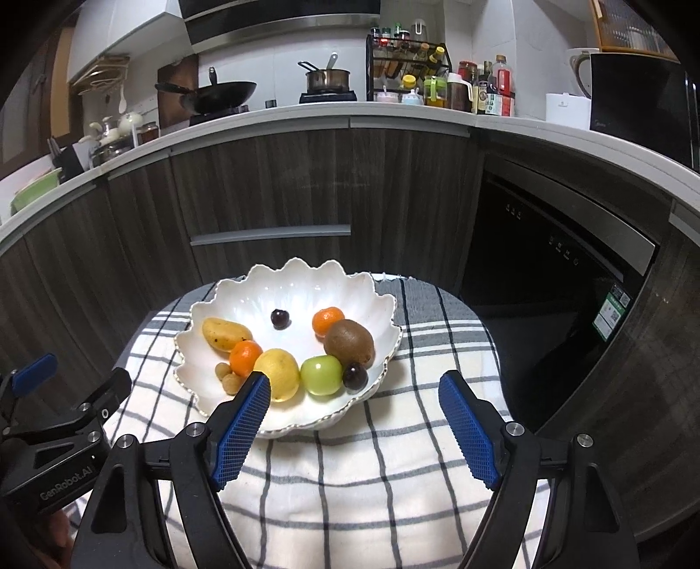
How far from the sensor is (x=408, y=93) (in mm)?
783

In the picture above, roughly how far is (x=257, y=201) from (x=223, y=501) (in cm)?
79.1

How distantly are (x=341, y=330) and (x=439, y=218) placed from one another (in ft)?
2.141

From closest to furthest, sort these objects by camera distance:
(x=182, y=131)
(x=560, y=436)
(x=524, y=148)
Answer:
(x=560, y=436), (x=524, y=148), (x=182, y=131)

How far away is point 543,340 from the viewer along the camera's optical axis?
46.9cm

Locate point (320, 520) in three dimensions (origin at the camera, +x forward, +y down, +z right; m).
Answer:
(0.189, 0.204, -0.031)

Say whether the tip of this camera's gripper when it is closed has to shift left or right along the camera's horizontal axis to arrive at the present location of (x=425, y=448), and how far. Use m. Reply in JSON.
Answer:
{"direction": "right", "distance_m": 0.074}

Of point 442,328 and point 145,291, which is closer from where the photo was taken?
point 442,328

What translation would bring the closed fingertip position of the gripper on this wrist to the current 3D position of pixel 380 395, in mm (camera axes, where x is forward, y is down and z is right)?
(178, 76, 30)

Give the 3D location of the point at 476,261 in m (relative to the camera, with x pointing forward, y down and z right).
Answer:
(0.801, -0.131, 0.395)

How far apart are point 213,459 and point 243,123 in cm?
81.0

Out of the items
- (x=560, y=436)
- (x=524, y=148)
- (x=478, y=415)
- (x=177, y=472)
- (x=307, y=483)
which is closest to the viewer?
(x=177, y=472)

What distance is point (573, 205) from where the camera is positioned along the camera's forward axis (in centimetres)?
33.3

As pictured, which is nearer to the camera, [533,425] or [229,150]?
[533,425]

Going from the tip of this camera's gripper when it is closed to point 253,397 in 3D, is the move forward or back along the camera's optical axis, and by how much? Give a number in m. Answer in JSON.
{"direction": "back", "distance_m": 0.036}

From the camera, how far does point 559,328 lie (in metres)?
0.413

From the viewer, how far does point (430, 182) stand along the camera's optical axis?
740mm

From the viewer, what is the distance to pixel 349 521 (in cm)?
18.9

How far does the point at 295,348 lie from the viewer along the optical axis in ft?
1.192

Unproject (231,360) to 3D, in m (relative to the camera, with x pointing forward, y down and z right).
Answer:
(0.299, 0.071, -0.149)

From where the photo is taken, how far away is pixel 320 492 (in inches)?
8.40

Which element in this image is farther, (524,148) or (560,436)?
(524,148)

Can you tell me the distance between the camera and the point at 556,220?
0.397 meters

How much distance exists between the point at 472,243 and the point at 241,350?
777 millimetres

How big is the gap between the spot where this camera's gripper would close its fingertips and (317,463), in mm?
174

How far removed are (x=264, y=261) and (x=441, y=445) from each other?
0.819 meters

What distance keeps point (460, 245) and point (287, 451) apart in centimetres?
84.0
